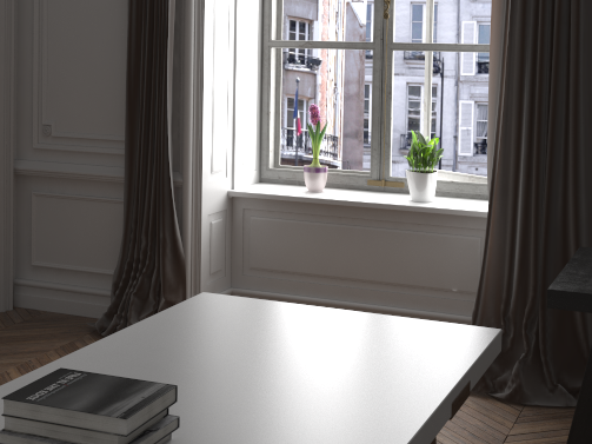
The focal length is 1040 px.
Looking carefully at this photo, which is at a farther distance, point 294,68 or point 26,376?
point 294,68

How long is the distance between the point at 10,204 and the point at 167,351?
338cm

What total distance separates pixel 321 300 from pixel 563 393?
1.48 metres

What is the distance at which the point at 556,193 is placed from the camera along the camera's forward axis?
453 centimetres

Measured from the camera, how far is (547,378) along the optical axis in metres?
4.56

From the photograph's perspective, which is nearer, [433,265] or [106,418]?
[106,418]

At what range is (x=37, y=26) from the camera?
559cm

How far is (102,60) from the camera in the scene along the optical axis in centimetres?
548

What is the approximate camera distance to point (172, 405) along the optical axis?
7.29ft

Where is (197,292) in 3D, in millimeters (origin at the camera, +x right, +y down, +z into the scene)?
(-509, 357, 5449)

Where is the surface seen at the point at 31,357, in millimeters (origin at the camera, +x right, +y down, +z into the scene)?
(-1241, 626, 4998)

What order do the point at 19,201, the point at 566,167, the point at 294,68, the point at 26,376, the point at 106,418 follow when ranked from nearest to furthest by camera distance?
the point at 106,418 < the point at 26,376 < the point at 566,167 < the point at 19,201 < the point at 294,68

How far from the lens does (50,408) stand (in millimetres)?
1906

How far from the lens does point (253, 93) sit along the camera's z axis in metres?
5.79

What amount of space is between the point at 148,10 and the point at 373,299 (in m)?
1.89

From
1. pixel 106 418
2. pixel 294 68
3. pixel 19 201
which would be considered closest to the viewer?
pixel 106 418

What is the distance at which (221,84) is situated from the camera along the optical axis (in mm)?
5446

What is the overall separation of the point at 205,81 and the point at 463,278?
1632mm

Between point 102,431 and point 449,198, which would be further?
point 449,198

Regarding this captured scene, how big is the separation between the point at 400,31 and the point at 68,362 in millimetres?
6362

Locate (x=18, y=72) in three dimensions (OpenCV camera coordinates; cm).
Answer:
(-154, -82, 570)

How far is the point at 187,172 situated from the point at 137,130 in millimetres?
345

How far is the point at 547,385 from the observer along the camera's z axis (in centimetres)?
457
